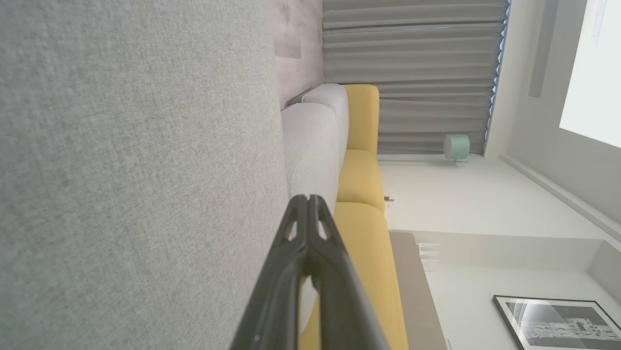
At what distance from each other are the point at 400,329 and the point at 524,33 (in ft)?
11.640

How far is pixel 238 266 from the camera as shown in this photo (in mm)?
249

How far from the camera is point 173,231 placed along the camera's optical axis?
0.550 ft

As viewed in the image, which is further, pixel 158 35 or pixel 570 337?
pixel 570 337

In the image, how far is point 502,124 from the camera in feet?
10.932

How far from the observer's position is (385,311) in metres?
0.977

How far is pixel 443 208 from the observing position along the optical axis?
7.496 feet

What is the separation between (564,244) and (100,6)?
8.374 ft

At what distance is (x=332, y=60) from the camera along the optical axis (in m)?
3.453

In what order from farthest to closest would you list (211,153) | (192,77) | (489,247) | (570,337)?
1. (489,247)
2. (570,337)
3. (211,153)
4. (192,77)

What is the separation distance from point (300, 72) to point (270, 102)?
1.932 meters

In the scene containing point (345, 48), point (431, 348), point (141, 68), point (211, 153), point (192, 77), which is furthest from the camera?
point (345, 48)

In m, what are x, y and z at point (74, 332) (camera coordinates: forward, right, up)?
(0.112, -0.101, -0.067)

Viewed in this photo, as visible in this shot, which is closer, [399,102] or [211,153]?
[211,153]

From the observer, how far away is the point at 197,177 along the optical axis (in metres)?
0.190

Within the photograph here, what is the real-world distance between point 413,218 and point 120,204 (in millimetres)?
2238

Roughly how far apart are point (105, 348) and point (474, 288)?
2.144 m

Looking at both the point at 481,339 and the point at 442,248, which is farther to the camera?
the point at 442,248

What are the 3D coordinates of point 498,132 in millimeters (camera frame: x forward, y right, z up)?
(3368, 2258, 507)

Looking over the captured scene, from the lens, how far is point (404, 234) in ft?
6.496

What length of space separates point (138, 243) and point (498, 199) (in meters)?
2.836

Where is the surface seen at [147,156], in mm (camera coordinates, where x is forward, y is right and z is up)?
(148, -87, 10)

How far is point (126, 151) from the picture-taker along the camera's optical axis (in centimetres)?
13.5
